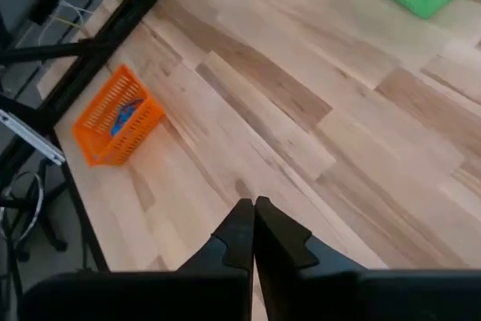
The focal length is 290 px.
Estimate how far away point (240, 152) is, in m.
0.40
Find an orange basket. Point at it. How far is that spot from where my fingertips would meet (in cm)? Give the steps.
Where the fingertips would meet: pixel (256, 211), depth ≈ 10.9 cm
Orange basket: pixel (107, 148), depth ≈ 46.1 cm
Forward = object depth - fingertip depth = 46.1 - 10.9 = 35.2 cm
Right of the fingertips ≈ -20.4 cm
Down from the fingertips ≈ -4.0 cm
Distance = √(forward² + right² + down²) = √(35.2² + (-20.4)² + (-4.0)²) = 40.9 cm
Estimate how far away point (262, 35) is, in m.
0.44
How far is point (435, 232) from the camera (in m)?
0.28
